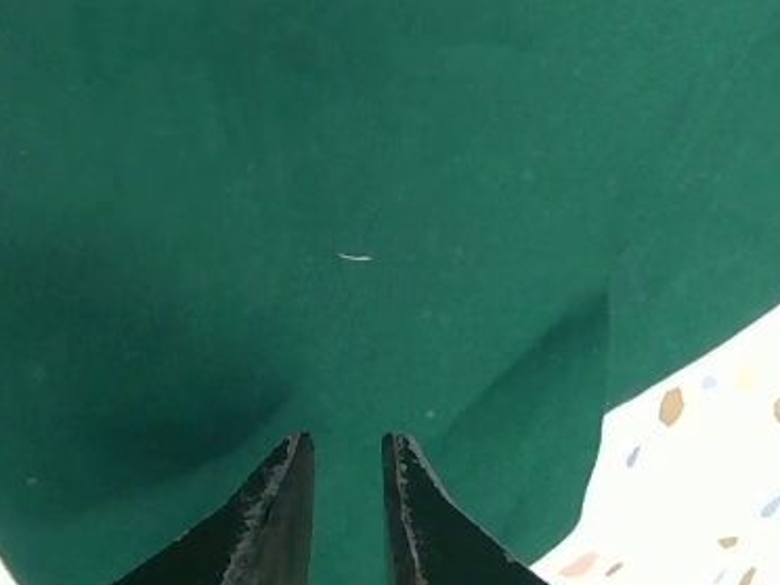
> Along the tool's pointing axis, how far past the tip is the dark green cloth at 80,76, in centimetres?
3.3
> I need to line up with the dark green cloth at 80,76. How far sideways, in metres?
0.041 left
